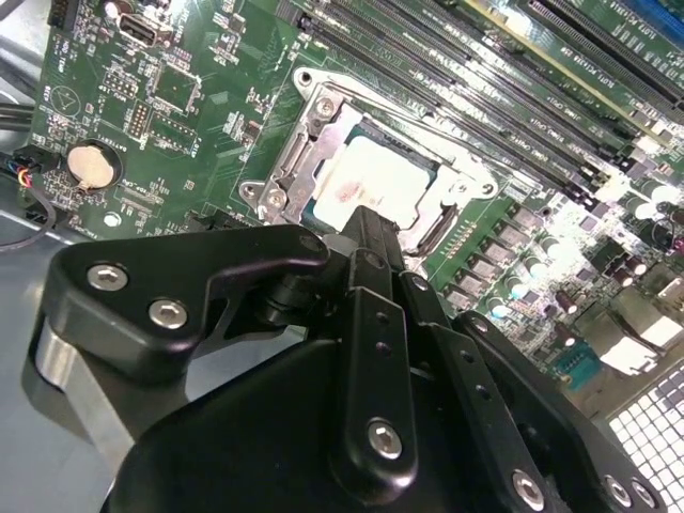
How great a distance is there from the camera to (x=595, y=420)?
22.3cm

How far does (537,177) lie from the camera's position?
0.631ft

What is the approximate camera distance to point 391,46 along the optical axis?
0.17 m

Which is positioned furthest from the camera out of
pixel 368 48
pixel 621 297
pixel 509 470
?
pixel 621 297

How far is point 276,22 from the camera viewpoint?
16.5 centimetres

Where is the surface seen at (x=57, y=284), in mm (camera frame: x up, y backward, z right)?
(-5, -67, -46)

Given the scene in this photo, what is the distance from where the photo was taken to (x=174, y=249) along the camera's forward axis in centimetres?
8.6

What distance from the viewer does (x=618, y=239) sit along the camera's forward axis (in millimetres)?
209

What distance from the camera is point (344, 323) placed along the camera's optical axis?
0.308 ft

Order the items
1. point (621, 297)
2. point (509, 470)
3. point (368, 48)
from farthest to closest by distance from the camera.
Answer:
point (621, 297), point (368, 48), point (509, 470)

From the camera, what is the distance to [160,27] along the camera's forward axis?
166 mm

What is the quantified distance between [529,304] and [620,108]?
4.08 inches

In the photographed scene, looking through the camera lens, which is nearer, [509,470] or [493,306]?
[509,470]

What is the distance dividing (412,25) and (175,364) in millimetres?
152

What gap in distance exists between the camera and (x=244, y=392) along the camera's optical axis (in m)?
0.07

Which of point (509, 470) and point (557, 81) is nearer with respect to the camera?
point (509, 470)

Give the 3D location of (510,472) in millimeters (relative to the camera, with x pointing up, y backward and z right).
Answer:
(-36, -68, 28)

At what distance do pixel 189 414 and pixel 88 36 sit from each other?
0.17m

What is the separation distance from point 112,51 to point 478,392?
0.607ft

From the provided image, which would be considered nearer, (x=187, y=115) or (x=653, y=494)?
(x=653, y=494)

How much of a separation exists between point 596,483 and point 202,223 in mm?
164

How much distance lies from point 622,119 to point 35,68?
0.849 ft

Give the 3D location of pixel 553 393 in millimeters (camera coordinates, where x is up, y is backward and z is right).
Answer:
(-35, -103, 52)
